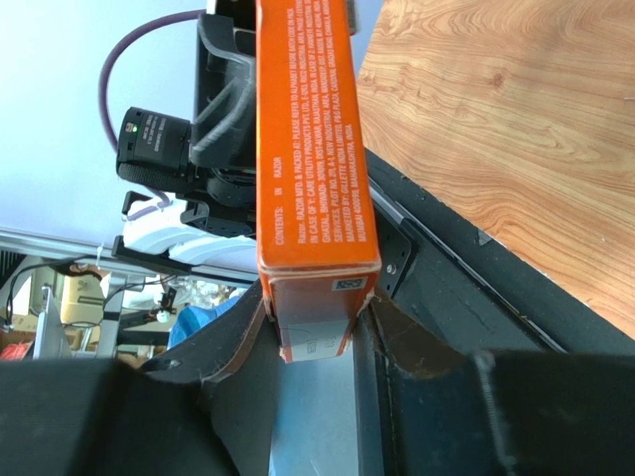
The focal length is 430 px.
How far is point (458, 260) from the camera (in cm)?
38.8
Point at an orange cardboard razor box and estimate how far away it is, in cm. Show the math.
Position in the image: (317, 240)
Endpoints: (257, 183), (366, 170)
Apparent size = sqrt((366 - 257)**2 + (183 - 170)**2) = 110 px
Real size ~ 2.4 cm
Distance from the camera = focal length * real size / apparent size = 430 * 2.4 / 110 = 9.4 cm
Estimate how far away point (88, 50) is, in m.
0.633
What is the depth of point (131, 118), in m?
0.318
